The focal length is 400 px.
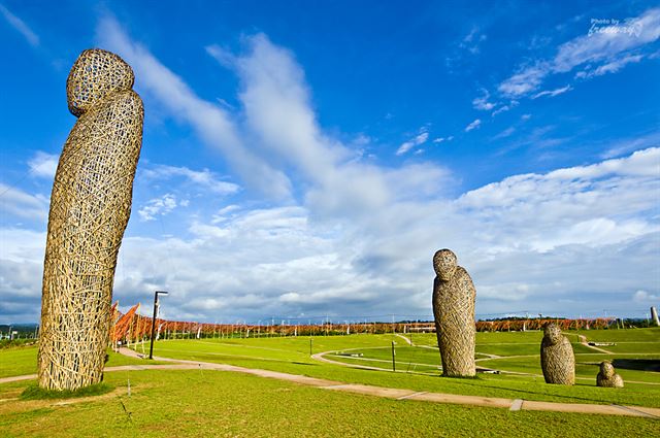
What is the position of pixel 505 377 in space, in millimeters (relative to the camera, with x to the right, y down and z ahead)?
(10018, 9049, 22750)

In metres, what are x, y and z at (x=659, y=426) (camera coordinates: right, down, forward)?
(5.96, 3.75, 7.22)

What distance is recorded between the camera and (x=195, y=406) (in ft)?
30.1

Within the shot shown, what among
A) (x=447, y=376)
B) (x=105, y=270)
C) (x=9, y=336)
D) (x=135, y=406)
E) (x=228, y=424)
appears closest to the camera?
(x=228, y=424)

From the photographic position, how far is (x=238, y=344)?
48.9 m

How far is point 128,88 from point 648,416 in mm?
15982

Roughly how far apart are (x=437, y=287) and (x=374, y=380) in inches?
208

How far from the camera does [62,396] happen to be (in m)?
10.1

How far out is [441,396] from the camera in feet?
35.3

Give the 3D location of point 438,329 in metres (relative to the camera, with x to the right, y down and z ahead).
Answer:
(4.74, 4.81, 17.39)

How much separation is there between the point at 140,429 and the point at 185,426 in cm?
75

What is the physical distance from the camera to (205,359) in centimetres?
2584

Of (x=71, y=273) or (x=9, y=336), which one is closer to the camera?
(x=71, y=273)

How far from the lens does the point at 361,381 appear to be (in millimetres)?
14039

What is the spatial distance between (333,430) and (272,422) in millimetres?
1330

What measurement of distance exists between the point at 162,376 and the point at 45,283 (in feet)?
19.2

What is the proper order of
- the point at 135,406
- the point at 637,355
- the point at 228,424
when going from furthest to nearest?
1. the point at 637,355
2. the point at 135,406
3. the point at 228,424

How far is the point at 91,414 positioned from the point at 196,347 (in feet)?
108

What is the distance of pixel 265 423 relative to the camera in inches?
299

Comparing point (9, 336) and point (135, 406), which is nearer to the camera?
point (135, 406)

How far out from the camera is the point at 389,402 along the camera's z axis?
384 inches

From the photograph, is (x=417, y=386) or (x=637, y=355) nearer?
(x=417, y=386)

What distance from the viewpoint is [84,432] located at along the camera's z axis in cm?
702
